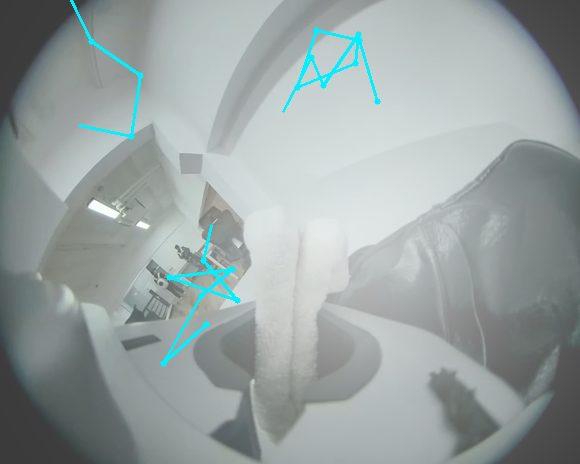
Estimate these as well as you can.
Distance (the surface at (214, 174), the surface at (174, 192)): 3308 millimetres.
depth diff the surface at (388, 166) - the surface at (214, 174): -727 millimetres.
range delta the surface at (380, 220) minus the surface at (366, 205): -68 millimetres.
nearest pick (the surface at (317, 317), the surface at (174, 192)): The surface at (317, 317).
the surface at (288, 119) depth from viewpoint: 630 millimetres.
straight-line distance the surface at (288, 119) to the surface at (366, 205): 662 millimetres.
